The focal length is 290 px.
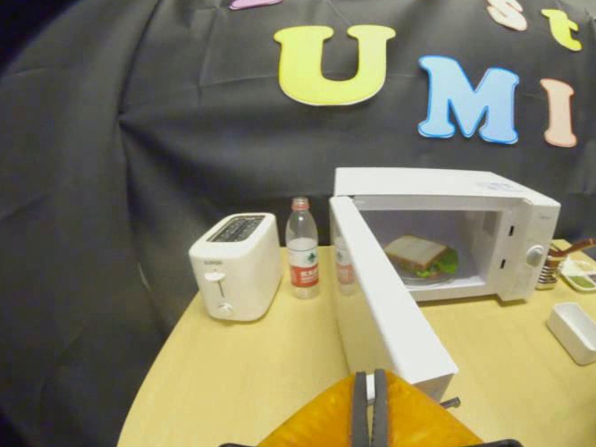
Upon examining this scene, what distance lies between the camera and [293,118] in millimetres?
748

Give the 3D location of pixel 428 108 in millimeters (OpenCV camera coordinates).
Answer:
(364, -403, 729)

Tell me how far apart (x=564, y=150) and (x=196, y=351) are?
1315mm

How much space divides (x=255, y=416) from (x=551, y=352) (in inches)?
20.98

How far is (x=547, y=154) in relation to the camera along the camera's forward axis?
702 millimetres

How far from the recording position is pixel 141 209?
844 mm

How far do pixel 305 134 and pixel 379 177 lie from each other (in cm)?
30.2

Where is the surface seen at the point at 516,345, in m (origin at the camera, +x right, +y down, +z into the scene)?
(0.387, 0.254, 0.363)

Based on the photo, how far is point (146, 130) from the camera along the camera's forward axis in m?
0.751

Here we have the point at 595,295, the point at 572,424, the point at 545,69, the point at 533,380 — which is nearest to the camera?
the point at 572,424

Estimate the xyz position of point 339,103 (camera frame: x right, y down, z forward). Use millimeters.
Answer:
(94, -378, 721)

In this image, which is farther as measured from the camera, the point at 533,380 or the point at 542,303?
the point at 542,303

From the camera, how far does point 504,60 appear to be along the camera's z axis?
2.022 feet

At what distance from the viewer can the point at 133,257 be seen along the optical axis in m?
0.796

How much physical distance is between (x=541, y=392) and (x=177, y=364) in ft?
2.040

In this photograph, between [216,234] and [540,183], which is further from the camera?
[540,183]

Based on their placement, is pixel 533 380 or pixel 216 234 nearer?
pixel 533 380

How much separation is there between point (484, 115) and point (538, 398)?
0.886 m

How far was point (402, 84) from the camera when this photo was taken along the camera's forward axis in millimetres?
711

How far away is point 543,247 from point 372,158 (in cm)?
53.7

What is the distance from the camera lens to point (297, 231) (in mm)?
577

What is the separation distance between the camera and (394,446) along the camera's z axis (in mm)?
62

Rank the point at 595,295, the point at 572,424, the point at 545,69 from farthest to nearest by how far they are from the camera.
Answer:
the point at 545,69, the point at 595,295, the point at 572,424
